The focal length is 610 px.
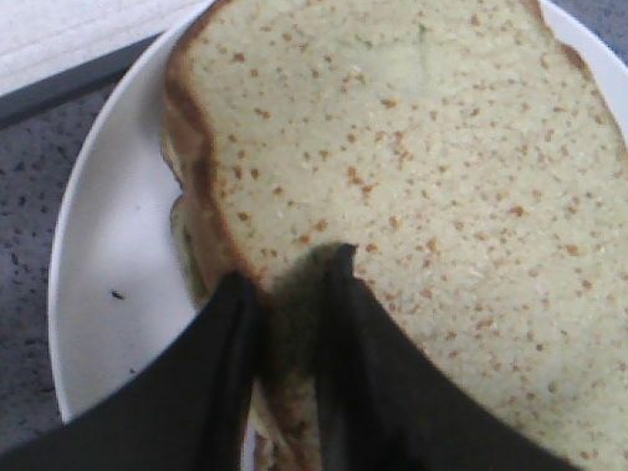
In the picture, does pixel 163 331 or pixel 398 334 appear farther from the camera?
pixel 163 331

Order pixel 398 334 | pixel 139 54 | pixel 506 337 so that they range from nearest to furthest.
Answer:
1. pixel 398 334
2. pixel 506 337
3. pixel 139 54

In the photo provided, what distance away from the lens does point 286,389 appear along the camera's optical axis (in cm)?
12.5

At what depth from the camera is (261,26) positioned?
0.129 m

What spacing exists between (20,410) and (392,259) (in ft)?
0.305

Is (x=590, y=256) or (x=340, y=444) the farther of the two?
(x=590, y=256)

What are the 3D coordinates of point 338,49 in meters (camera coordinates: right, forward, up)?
(0.006, 0.133, 0.041)

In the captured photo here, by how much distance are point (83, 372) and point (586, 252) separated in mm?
117

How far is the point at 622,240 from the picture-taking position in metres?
0.148

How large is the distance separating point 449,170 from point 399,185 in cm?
1.3

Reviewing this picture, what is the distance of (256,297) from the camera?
121mm

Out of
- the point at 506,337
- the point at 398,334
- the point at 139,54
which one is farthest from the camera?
the point at 139,54

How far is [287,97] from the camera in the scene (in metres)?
0.129

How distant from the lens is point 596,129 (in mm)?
150

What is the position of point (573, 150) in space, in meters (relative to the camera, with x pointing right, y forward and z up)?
(0.062, 0.148, 0.020)

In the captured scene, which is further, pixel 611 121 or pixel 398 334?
pixel 611 121

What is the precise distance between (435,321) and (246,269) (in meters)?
0.042

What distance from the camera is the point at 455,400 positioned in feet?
0.257

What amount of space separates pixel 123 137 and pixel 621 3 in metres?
0.177

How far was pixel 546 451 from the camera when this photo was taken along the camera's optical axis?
6.7cm

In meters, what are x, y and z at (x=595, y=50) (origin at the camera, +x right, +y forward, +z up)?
(0.083, 0.179, 0.055)

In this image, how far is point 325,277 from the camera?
0.123m

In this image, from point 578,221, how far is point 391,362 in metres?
0.081
